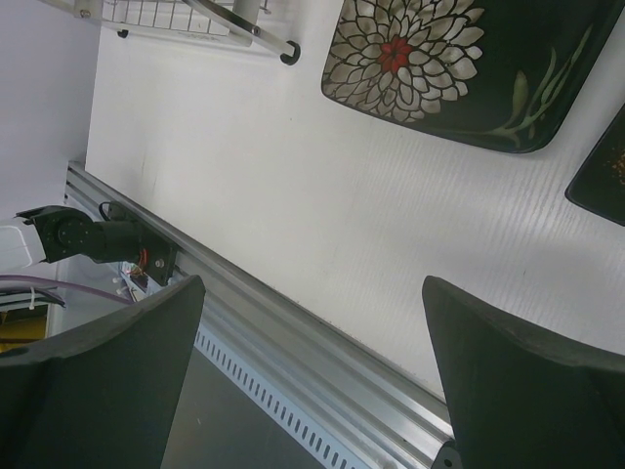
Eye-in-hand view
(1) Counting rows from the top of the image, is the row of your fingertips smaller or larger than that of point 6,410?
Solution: Smaller
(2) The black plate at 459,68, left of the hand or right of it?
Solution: Right
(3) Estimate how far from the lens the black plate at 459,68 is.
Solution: 283 mm
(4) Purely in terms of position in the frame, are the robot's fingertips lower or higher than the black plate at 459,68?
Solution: Lower
